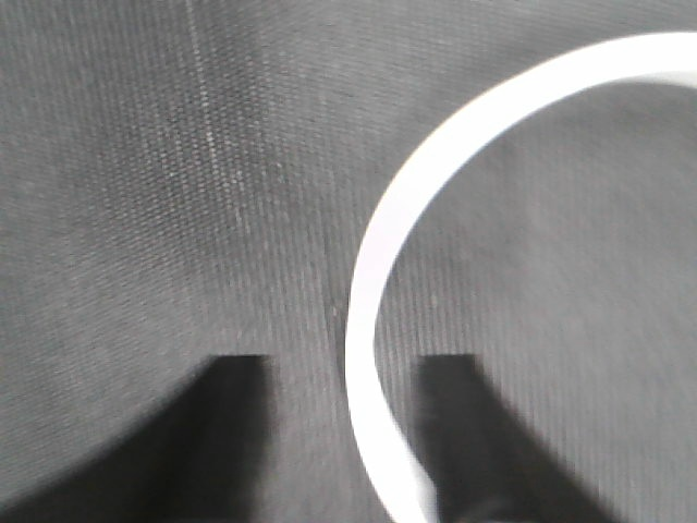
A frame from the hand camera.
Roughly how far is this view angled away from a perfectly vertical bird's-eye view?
14 degrees.
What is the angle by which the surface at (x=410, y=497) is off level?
17 degrees.
